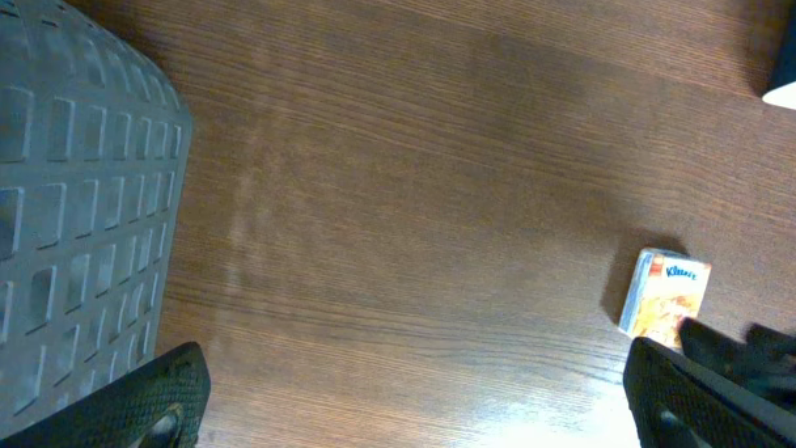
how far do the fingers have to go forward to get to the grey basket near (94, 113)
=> 130 mm
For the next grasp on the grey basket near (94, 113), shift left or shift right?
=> left
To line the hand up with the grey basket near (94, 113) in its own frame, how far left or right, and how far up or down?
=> left by 155 mm and up by 26 mm
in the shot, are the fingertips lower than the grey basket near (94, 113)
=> yes
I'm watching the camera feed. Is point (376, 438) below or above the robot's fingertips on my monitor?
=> below
